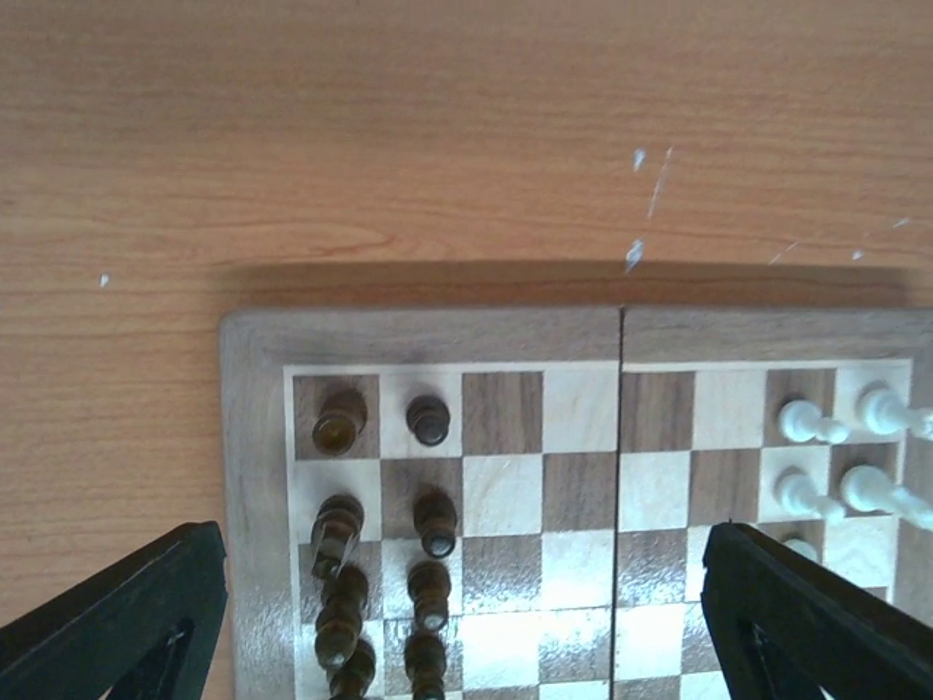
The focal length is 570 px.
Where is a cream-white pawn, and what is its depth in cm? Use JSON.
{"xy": [802, 422], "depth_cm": 21.4}
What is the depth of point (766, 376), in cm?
21.7
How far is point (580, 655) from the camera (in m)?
0.220
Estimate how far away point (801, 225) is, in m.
0.239
